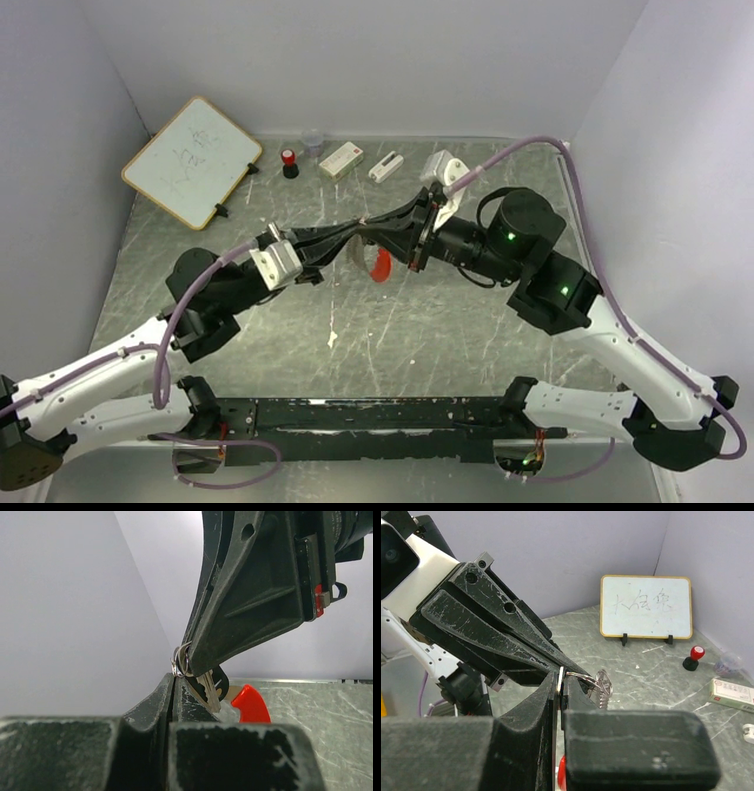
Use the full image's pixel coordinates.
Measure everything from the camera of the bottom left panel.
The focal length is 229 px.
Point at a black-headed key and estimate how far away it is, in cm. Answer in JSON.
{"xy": [220, 681], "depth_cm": 15.0}
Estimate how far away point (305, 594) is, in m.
0.137
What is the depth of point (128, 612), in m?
0.843
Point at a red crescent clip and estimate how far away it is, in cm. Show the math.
Pixel: (251, 704)
Endpoints: (240, 712), (263, 700)
Size in pixels = sqrt((263 - 240)^2 + (712 - 700)^2) = 26 px
True size: about 2.0 cm
Distance = focal length * true size / size in pixels = 229 * 2.0 / 26 = 17.6 cm
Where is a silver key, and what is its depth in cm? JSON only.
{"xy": [211, 693], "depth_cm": 14.5}
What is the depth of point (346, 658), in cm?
66.3
